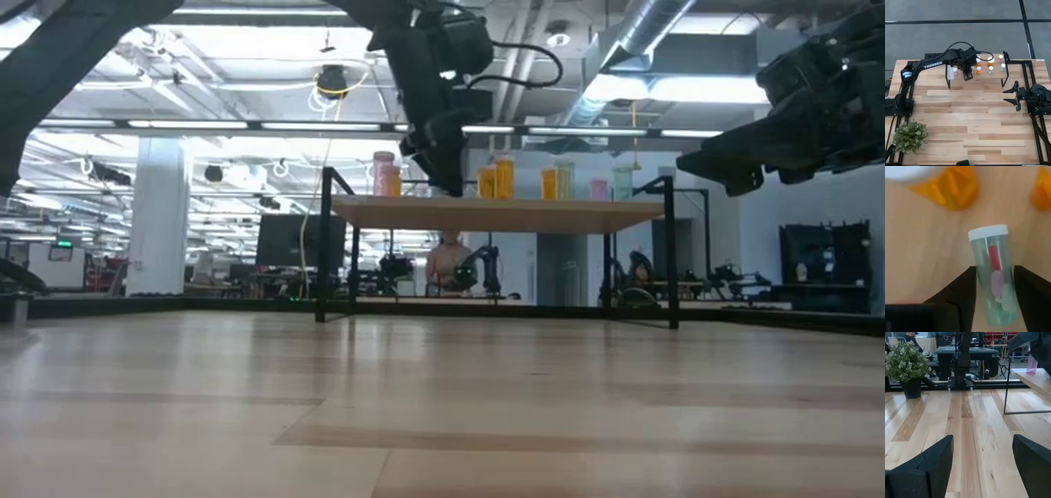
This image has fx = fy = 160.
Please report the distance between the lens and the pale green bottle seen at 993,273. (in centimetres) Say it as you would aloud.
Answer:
nine centimetres
